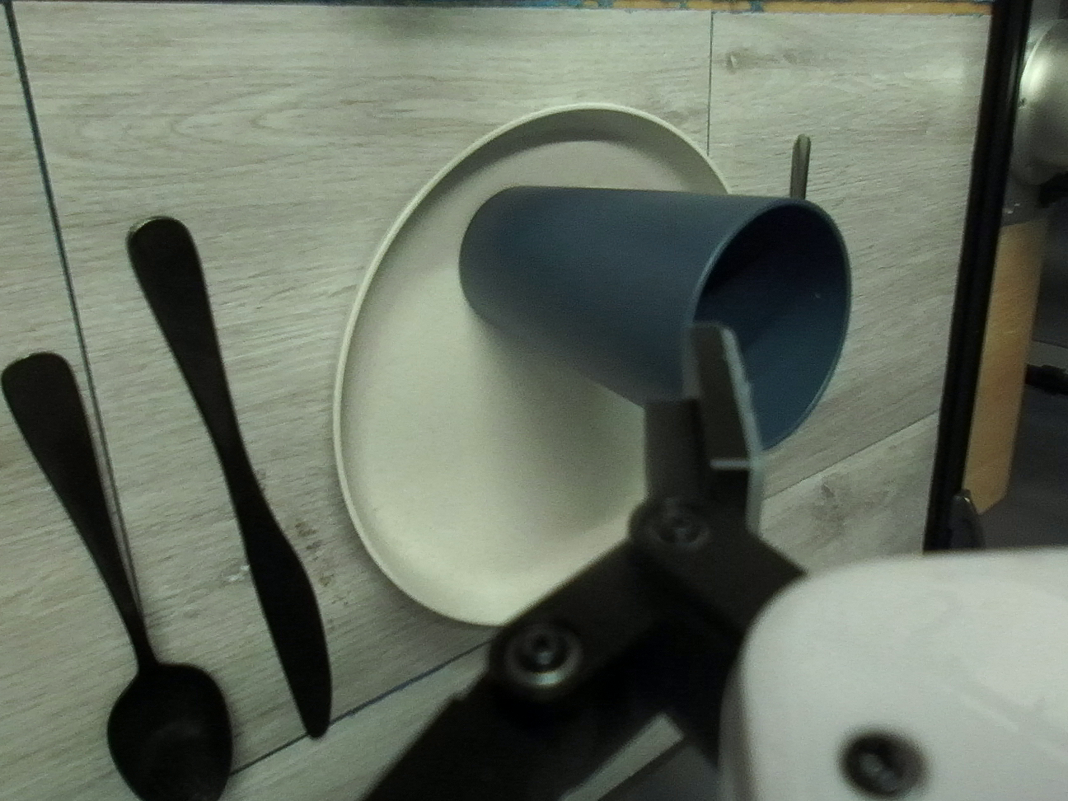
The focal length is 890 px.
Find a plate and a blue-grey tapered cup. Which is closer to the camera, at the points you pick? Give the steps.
Plate: pixel (488, 441), depth ≈ 42.1 cm
Blue-grey tapered cup: pixel (598, 268), depth ≈ 31.0 cm
Compare the depths: 31.0 < 42.1
Answer: blue-grey tapered cup
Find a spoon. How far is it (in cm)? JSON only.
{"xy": [170, 728], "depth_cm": 33.7}
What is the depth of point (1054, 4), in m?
0.67
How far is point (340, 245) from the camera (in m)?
0.35
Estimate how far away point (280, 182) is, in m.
0.33
